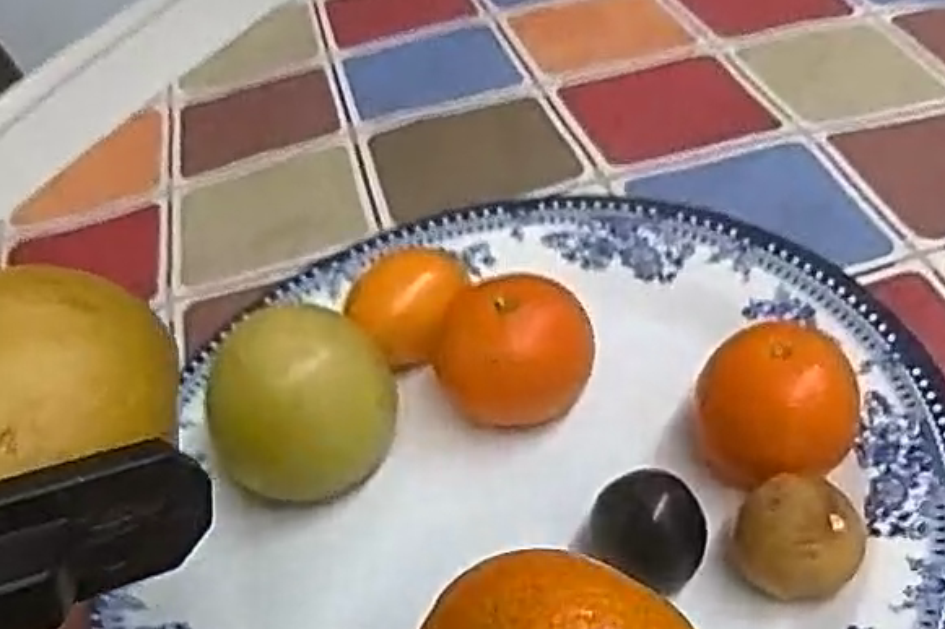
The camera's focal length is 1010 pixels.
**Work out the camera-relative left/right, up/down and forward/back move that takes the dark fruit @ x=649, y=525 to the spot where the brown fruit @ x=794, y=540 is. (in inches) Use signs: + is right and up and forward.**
(1.2, -0.1, -0.4)

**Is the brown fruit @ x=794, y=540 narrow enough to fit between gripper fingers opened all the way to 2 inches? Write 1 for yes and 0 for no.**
1

